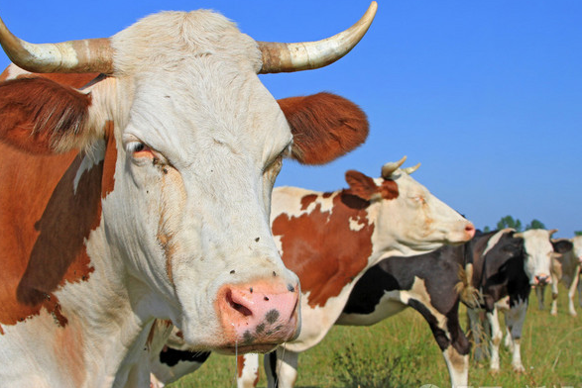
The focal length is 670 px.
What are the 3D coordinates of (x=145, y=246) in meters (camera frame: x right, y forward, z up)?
(-0.51, 2.32, -0.18)

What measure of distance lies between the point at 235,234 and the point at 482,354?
390 inches

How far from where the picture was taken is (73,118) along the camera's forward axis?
99.9 inches

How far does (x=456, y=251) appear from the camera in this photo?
26.4 feet

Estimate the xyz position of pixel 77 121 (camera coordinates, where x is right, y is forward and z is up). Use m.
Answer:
(-0.81, 2.54, 0.28)

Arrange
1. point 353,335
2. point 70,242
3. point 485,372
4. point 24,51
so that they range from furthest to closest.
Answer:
point 353,335 → point 485,372 → point 70,242 → point 24,51

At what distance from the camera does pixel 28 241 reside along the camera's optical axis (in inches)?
111

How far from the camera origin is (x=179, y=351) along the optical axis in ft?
21.2

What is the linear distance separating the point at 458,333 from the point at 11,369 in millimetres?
5615

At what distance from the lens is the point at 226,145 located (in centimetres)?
220

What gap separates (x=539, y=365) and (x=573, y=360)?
977 mm

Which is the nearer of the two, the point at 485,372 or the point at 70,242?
the point at 70,242

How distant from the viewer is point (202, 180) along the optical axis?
2136 mm

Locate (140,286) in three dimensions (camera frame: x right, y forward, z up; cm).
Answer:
(-60, 265, -37)

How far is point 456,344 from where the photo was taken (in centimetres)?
728

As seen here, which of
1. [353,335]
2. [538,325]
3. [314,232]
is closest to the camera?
[314,232]

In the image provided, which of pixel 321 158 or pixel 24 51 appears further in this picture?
pixel 321 158

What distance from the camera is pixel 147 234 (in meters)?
2.28

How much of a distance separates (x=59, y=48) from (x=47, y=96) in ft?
0.60

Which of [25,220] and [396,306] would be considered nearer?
[25,220]

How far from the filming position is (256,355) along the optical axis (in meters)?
6.60

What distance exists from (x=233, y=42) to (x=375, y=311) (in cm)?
578

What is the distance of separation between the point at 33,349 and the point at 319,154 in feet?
5.00
